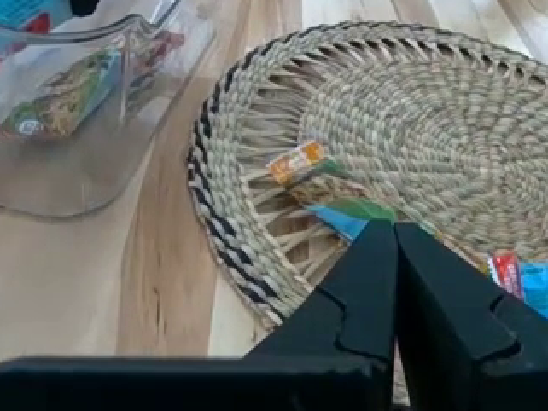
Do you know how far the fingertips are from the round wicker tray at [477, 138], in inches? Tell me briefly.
Something like 11.4 in.
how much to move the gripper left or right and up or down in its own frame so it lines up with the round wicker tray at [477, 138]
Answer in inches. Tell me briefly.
You'd move 3.0 in right and 2.6 in down.
